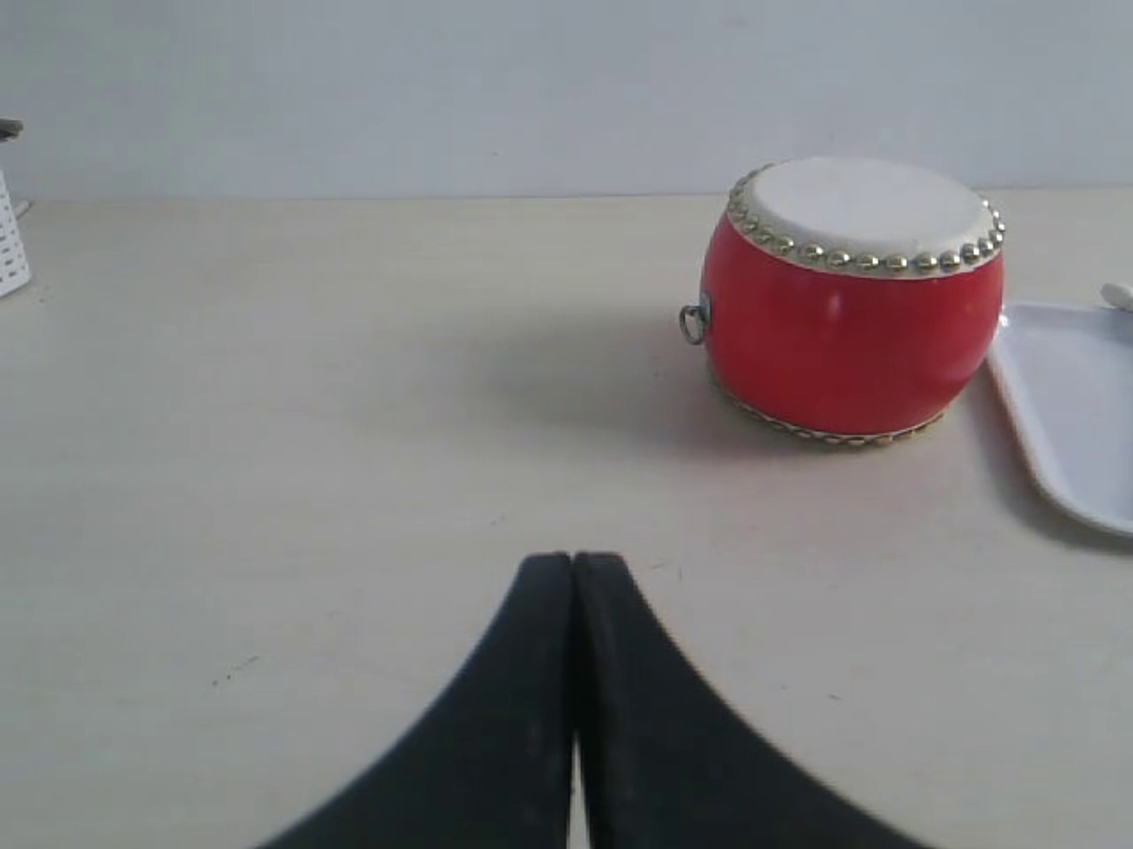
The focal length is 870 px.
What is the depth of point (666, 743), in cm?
7.3
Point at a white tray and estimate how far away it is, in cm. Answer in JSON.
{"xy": [1059, 361], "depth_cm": 47.3}
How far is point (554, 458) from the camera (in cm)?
40.9
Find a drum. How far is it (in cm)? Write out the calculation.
Location: (843, 319)
Edge pixels: (712, 239), (985, 353)
Size in pixels = sqrt((985 - 712)**2 + (353 - 239)**2) = 296 px
Real size ~ 13.4 cm
Distance from the camera = focal length * real size / size in pixels = 870 * 13.4 / 296 = 39.4 cm
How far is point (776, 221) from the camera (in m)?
0.385
